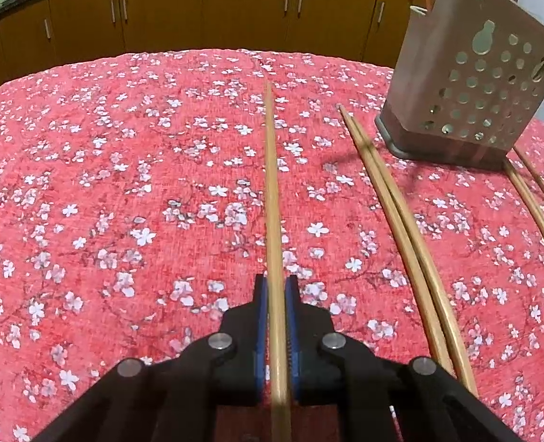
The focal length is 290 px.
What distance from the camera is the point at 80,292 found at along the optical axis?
118 mm

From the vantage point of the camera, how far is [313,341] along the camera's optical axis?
8.2 cm

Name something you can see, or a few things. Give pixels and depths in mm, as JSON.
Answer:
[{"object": "beige perforated utensil holder", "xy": [477, 92], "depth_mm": 153}, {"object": "red floral tablecloth", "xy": [86, 212], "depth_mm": 147}, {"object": "wooden chopstick", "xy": [272, 188], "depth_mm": 157}]

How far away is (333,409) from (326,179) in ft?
0.427

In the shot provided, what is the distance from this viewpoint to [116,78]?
0.246m

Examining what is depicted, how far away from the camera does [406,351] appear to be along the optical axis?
0.116 m

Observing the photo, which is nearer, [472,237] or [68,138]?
[472,237]

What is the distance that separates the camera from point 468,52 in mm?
129

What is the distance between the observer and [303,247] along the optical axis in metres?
0.147

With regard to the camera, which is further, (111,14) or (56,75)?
(111,14)

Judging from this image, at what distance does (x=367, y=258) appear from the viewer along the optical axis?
0.146m

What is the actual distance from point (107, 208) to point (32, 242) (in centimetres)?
5.5

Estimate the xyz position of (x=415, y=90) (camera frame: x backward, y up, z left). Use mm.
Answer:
(-167, 87, -97)

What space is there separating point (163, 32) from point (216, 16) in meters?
0.246

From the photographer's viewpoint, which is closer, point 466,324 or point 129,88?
point 466,324

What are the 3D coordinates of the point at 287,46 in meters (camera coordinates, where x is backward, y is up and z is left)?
(-1.168, 0.795, -0.070)

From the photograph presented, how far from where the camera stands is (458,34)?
0.393 ft

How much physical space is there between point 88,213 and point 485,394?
0.238 metres
